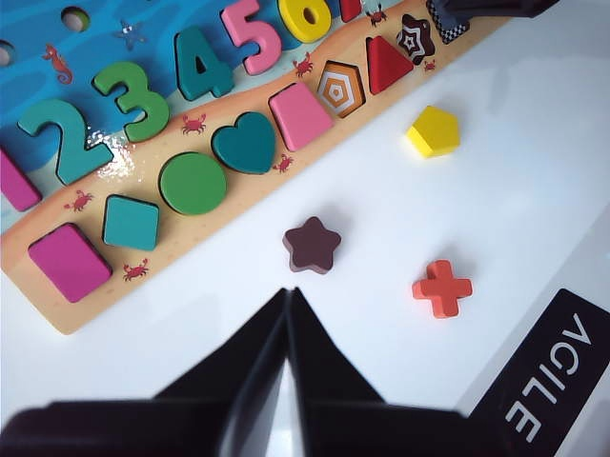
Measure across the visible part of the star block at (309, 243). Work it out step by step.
Real span ≈ 3.3 cm
Opposite edges: (301, 270), (318, 219)
Span in pixels = √((318 − 301)² + (270 − 219)²) = 54 px
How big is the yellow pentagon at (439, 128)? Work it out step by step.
Real span ≈ 3.3 cm
Opposite edges: (418, 150), (453, 115)
Span in pixels = √((453 − 418)² + (150 − 115)²) = 49 px
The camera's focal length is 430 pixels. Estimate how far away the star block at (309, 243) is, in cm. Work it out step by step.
Distance from the camera = focal length × real span ÷ span in pixels = 430 × 3.3 ÷ 54 = 26.3 cm
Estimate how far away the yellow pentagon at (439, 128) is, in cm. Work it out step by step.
Distance from the camera = focal length × real span ÷ span in pixels = 430 × 3.3 ÷ 49 = 29.0 cm
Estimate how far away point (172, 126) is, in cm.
24.6
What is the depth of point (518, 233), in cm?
30.1
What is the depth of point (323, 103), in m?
0.28
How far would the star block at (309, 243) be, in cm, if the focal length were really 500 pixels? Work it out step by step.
Distance from the camera = focal length × real span ÷ span in pixels = 500 × 3.3 ÷ 54 = 30.6 cm
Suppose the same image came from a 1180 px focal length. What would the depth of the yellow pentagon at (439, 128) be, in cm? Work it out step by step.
Distance from the camera = focal length × real span ÷ span in pixels = 1180 × 3.3 ÷ 49 = 79.5 cm
